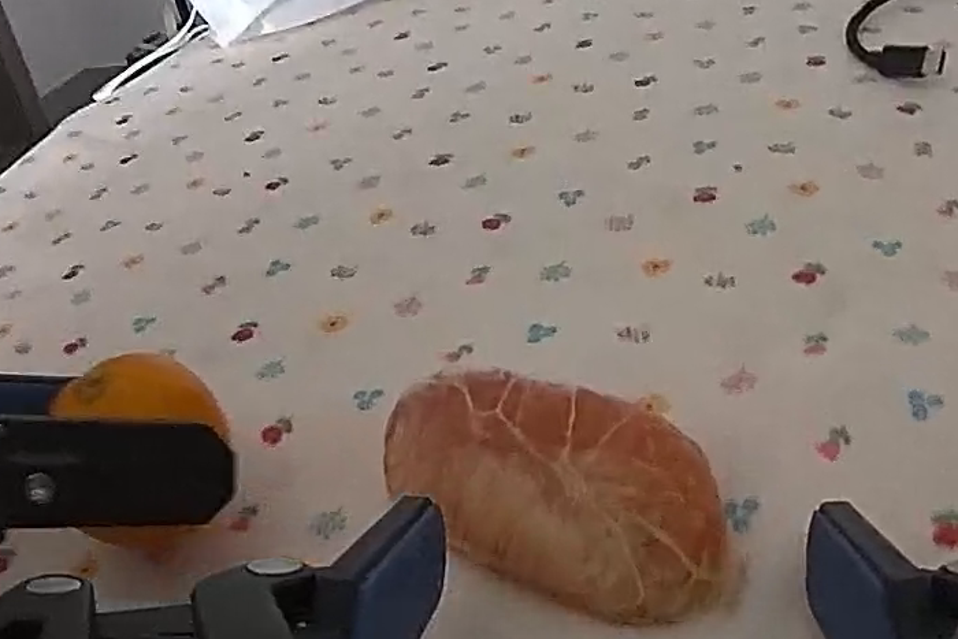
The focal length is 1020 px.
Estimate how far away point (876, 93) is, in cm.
30.6
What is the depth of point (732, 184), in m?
0.28
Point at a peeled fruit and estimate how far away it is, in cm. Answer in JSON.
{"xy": [560, 493], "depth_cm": 17.3}
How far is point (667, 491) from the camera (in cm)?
16.8
